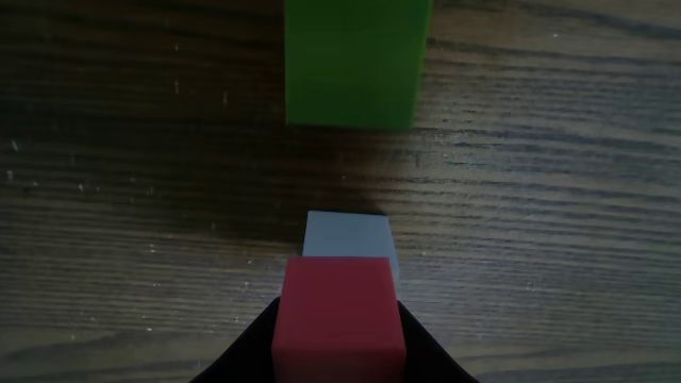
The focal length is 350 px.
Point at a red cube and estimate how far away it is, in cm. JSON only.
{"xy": [338, 338], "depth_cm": 6.7}
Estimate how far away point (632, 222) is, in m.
0.113
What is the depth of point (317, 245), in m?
0.097
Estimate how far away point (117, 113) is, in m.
0.096
